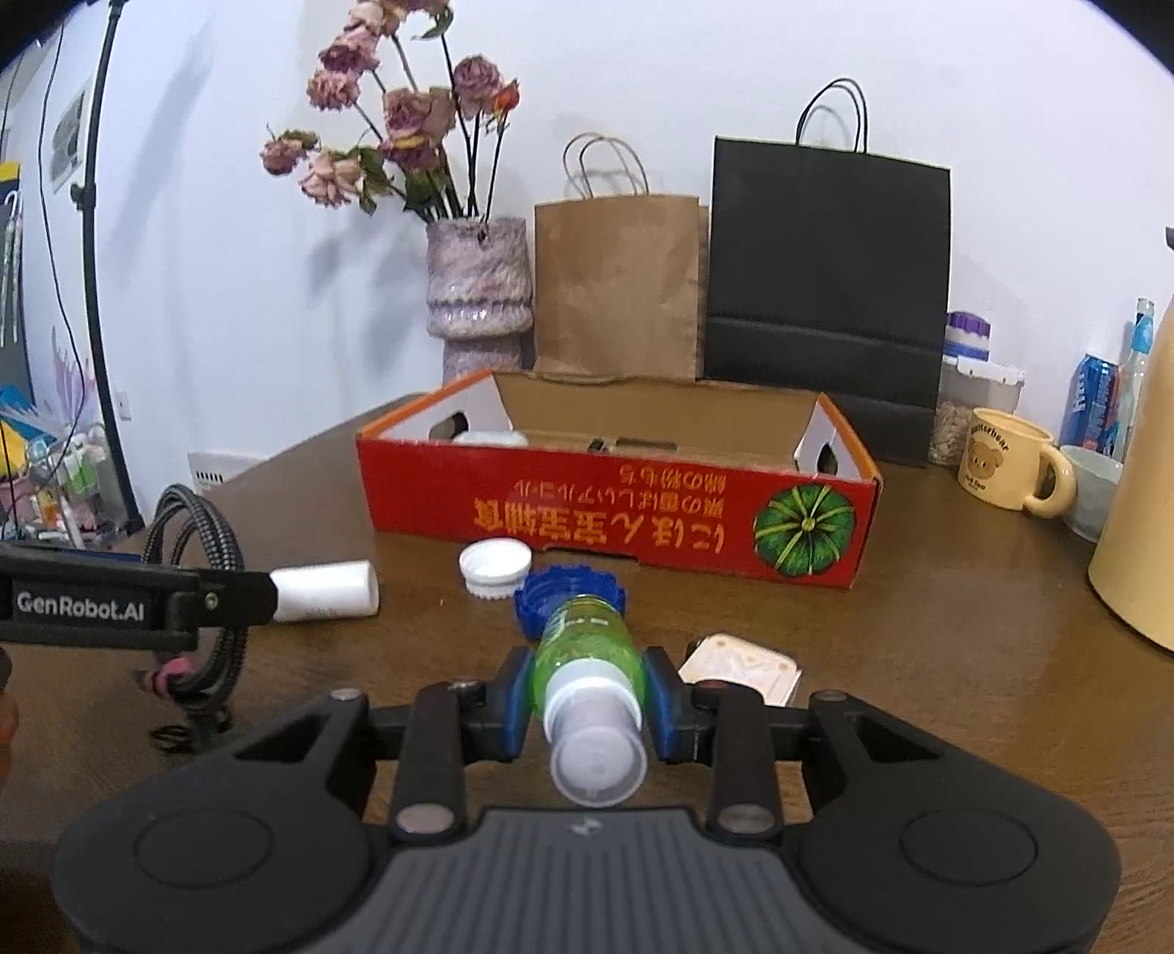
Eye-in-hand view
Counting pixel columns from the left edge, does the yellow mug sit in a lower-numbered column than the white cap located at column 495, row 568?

No.

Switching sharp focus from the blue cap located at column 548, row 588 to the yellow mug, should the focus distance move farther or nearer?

Farther.

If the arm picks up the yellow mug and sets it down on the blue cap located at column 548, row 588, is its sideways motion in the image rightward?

No.

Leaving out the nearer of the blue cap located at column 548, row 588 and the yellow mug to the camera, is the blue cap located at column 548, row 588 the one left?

No.

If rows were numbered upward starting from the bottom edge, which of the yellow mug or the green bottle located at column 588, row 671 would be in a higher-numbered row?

The yellow mug.

